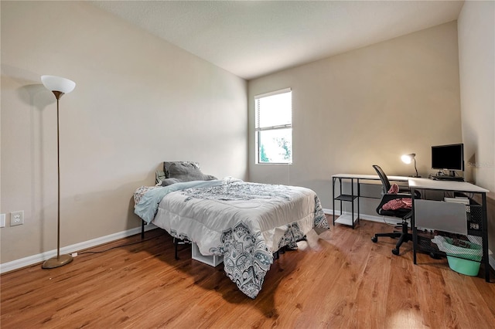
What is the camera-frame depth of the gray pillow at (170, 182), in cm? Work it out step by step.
Edges: (160, 184), (178, 179)
Actual span across the line of sight: about 25.7 cm
Apparent span = sqrt((178 - 160)^2 + (184 - 179)^2) = 19 px
Focal length: about 210 px
Depth = focal length * actual span / apparent span = 210 * 25.7 / 19 = 284.1 cm
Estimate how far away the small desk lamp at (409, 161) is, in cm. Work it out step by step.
Edges: (411, 153), (415, 177)
Actual span across the line of sight: about 35.2 cm
Apparent span = sqrt((415 - 411)^2 + (177 - 153)^2) = 24 px
Depth = focal length * actual span / apparent span = 210 * 35.2 / 24 = 308.0 cm
